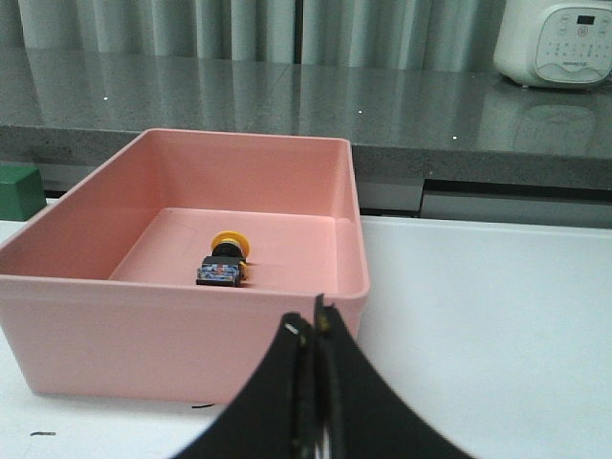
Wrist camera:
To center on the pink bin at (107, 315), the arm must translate left.
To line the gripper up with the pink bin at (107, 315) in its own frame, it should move 12.3 cm left and 8.5 cm down.
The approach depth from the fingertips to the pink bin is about 15.0 cm.
